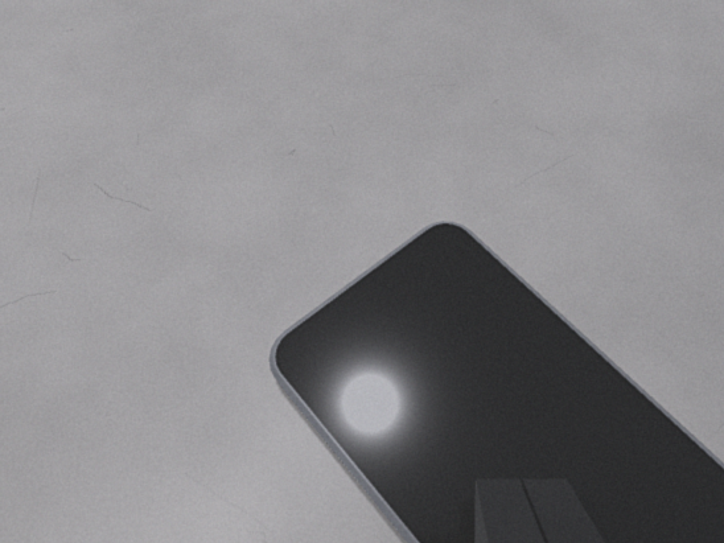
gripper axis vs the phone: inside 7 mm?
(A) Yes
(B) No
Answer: B
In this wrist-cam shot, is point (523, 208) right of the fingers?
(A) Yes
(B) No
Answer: A
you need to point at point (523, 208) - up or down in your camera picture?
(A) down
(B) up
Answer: B
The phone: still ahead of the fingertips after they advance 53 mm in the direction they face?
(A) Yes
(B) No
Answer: B
